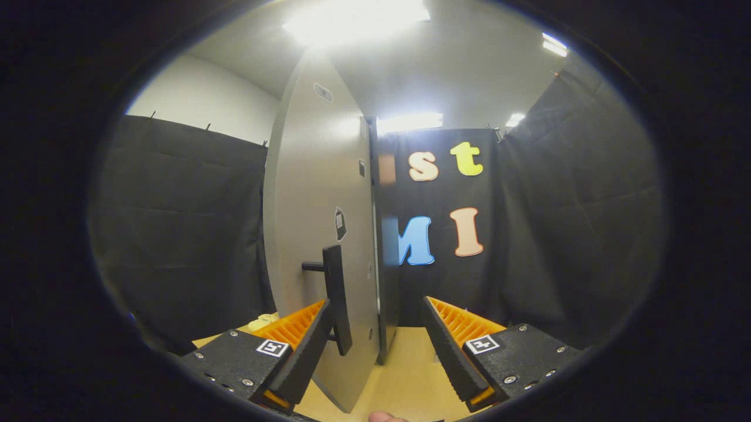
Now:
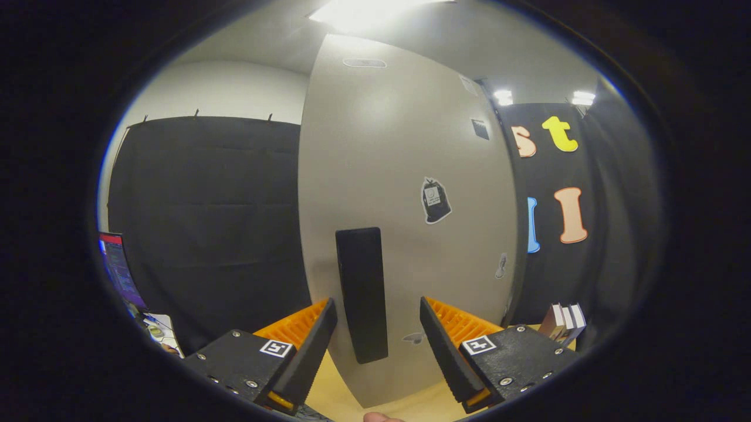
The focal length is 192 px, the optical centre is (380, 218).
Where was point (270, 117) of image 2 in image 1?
[208, 126]
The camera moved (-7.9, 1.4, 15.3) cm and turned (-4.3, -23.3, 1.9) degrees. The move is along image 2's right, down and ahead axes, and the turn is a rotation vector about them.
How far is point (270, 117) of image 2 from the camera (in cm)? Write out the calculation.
Same point in image 1: (208, 126)
Lens distortion: too large to triangulate
Depth by eye: about 104.0 cm
